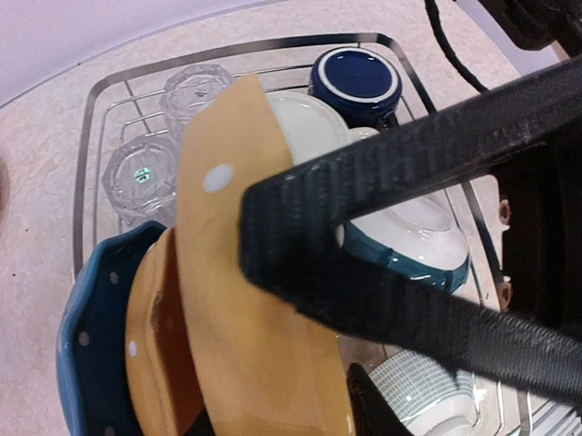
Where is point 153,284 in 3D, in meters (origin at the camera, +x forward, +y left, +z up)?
(0.117, 0.055, -0.026)

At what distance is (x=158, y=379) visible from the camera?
0.096 meters

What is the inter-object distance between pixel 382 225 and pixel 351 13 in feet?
1.437

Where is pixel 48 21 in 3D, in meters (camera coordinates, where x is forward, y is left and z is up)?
(0.332, 0.381, 0.310)

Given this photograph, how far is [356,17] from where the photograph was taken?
0.452m

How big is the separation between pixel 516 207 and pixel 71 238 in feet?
1.304

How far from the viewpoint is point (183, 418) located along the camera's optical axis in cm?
9.2

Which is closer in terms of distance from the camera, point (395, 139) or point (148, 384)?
point (395, 139)

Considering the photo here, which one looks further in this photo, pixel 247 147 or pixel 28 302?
pixel 28 302

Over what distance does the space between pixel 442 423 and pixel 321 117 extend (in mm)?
237

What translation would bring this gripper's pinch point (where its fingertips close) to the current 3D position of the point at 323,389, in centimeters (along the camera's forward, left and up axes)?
(-4.0, -0.5, 1.9)

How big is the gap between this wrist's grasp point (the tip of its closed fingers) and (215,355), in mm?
45

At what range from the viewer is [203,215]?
63 mm

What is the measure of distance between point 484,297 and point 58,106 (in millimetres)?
626

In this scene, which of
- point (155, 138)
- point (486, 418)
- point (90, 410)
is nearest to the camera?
point (90, 410)

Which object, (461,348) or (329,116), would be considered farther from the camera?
(329,116)

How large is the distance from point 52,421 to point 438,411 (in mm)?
385

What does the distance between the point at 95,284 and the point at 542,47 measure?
7.58 inches

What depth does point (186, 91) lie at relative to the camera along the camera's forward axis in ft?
0.799

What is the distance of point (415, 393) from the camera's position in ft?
0.561

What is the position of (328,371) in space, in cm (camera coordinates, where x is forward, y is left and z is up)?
(5.6, -0.7, -2.9)

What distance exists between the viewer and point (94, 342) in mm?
113

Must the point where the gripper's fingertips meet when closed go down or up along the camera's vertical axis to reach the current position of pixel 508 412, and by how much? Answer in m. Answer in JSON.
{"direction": "down", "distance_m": 0.168}

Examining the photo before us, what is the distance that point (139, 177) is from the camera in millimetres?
218

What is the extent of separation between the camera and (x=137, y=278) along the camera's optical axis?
0.130 metres

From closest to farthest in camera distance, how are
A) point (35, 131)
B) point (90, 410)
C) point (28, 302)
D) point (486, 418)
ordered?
1. point (90, 410)
2. point (486, 418)
3. point (28, 302)
4. point (35, 131)

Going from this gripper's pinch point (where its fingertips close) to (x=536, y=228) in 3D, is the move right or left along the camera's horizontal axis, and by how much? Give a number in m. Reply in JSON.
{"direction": "right", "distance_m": 0.054}
